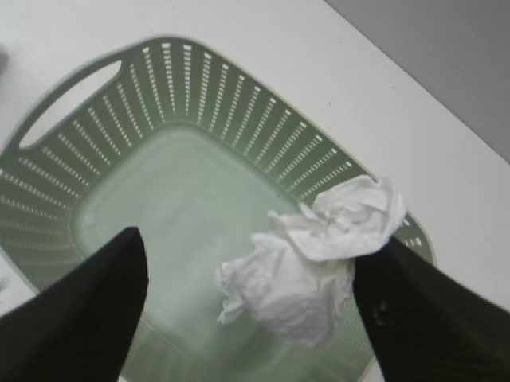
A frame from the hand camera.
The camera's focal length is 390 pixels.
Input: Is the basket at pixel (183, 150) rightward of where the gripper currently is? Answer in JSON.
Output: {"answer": false}
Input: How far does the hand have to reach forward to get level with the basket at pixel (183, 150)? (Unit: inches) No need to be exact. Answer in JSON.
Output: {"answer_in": 7}
